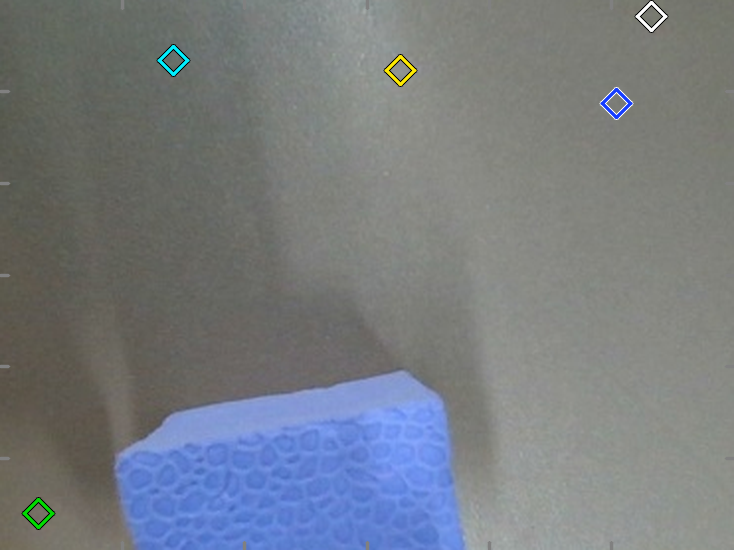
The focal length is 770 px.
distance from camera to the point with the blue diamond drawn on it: 20.1 cm.
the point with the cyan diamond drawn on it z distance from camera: 19.3 cm.
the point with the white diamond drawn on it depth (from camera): 20.2 cm.
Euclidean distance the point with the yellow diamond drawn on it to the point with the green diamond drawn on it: 14.3 cm.
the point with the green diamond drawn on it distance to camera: 18.5 cm.
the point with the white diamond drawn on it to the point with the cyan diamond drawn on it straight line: 12.4 cm.
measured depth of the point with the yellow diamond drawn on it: 19.7 cm.
